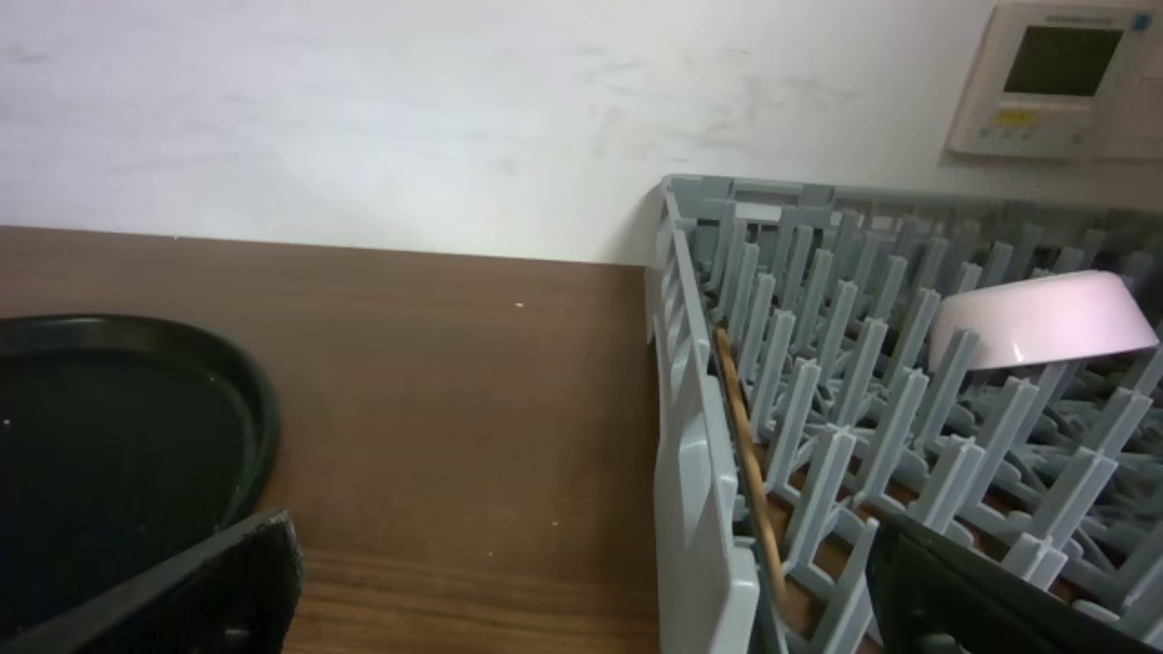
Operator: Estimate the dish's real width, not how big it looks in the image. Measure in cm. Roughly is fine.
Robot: 5 cm
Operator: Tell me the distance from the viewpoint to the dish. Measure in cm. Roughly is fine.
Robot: 33 cm
